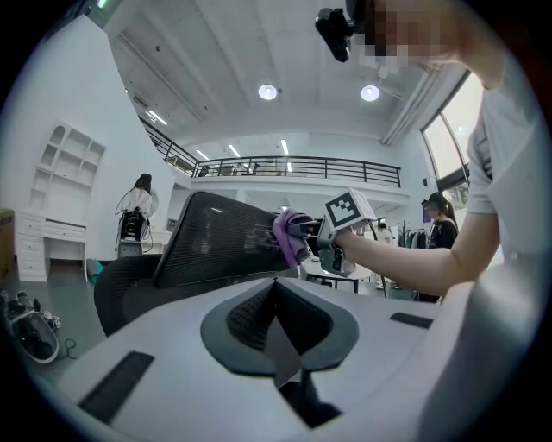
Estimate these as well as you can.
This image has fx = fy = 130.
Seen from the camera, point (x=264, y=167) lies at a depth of 4328mm.
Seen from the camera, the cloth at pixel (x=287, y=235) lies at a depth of 318mm.
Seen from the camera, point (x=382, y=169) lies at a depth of 3368mm.
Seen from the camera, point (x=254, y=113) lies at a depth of 4505mm.
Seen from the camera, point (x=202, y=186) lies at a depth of 4554mm.
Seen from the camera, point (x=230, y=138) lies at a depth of 5220mm.
